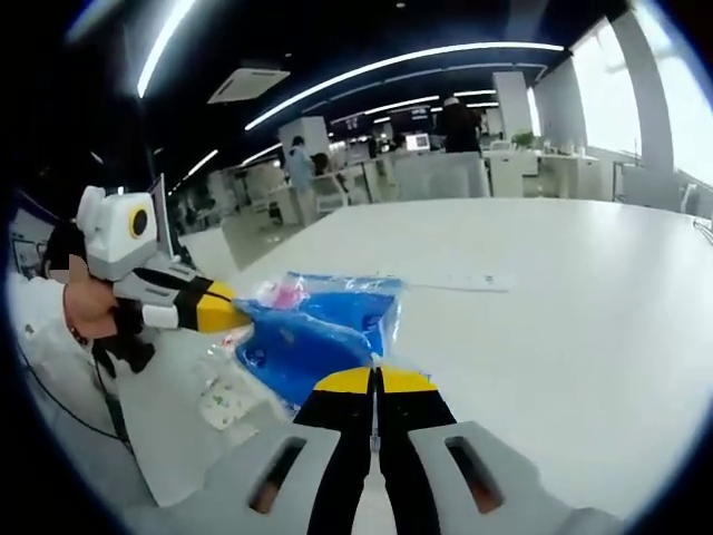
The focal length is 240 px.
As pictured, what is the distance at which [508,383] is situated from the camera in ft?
0.676

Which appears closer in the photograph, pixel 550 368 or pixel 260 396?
pixel 550 368

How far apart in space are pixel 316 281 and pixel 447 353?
0.192 meters

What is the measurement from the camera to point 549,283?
32.5 cm

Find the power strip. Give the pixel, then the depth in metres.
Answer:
(456,284), 0.401 metres

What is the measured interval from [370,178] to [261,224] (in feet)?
8.600

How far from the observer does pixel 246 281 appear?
2.058 ft

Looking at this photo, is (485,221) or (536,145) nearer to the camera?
(485,221)

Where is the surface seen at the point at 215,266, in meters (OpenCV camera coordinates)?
(-1.346, 0.064, 1.758)

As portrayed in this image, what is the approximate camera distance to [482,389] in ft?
0.697

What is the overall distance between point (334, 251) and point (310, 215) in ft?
10.514

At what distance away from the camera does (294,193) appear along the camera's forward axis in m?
3.880

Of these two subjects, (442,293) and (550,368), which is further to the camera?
(442,293)

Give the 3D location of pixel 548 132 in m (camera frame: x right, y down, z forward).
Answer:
(4.105, -2.917, 3.607)

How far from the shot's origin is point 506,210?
2.220 feet

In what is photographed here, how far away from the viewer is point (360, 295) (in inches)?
6.94

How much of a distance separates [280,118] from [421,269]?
5.502 metres

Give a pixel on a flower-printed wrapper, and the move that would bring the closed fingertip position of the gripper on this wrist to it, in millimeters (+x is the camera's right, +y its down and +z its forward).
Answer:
(222, 400), offset (-185, 112, 74)

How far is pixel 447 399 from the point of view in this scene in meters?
0.216
